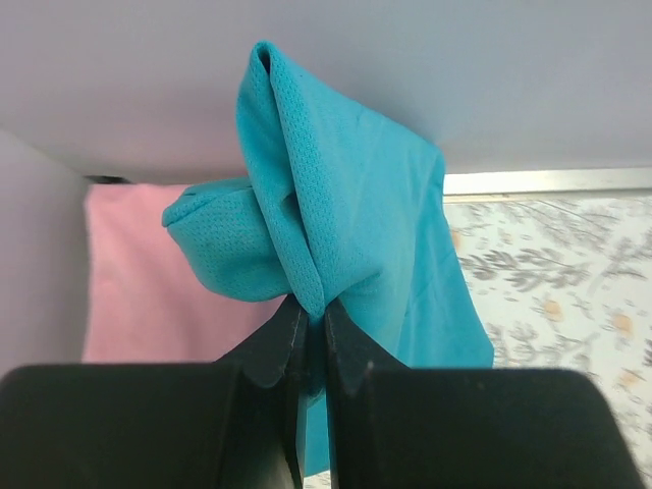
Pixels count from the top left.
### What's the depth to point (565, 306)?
That's 0.330 m.

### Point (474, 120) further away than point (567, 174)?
No.

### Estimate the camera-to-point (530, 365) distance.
Roughly 0.321 m.

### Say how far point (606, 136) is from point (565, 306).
Best guess: 0.139 m.

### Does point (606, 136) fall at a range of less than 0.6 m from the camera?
Yes.

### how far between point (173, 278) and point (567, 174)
Just about 0.355 m.

